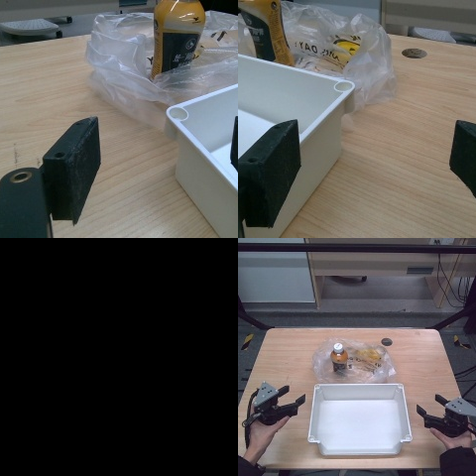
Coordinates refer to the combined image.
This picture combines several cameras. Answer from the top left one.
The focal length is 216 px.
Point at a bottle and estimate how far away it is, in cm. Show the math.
Pixel: (177, 38)
Edge pixels: (154, 38), (198, 40)
Apparent size = √((198 - 154)² + (40 - 38)²) = 44 px
Real size ≈ 4.9 cm
Depth = focal length × real size / apparent size = 216 × 4.9 / 44 = 24.1 cm
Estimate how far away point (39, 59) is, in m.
0.380
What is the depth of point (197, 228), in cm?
19.0
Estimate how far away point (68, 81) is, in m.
0.340
